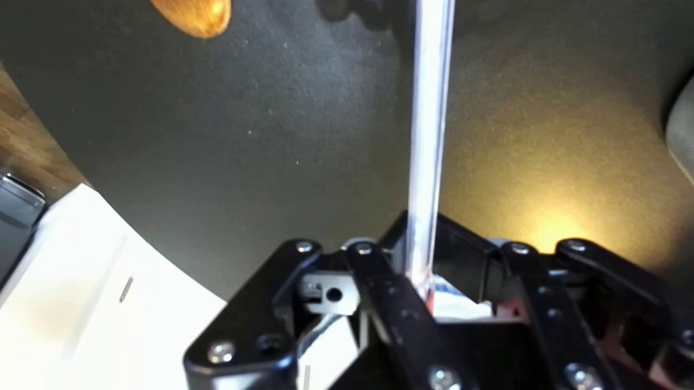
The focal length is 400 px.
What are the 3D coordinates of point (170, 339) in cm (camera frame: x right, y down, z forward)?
(-70.8, 57.1, 157.4)

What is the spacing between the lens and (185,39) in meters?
0.21

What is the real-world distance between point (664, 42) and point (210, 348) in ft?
0.84

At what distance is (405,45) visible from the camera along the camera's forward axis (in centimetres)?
21.3

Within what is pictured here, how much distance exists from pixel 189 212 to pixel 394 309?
27.6 cm

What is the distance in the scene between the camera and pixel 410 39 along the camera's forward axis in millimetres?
211

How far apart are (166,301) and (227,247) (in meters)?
1.46

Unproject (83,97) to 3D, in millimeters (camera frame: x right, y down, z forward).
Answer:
(-163, -60, 244)

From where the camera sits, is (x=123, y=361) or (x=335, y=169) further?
(x=123, y=361)

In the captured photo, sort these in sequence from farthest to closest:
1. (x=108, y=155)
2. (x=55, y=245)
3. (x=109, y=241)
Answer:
(x=109, y=241) > (x=55, y=245) > (x=108, y=155)

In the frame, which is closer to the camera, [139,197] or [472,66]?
[472,66]

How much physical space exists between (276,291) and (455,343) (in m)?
0.05

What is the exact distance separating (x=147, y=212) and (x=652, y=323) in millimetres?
335

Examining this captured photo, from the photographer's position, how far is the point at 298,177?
29.3 centimetres

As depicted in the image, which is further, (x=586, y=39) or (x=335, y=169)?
(x=335, y=169)

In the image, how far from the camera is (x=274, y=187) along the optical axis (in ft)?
0.99

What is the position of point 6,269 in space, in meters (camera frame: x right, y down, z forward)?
(-1.139, 0.245, 1.322)

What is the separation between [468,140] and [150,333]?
161.3 cm

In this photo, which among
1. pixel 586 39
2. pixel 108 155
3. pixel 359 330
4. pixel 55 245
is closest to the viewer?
pixel 359 330

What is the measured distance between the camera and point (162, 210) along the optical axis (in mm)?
327

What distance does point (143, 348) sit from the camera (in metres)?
1.48

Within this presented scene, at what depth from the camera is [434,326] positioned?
8.4cm

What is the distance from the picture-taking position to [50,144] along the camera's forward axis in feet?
4.33
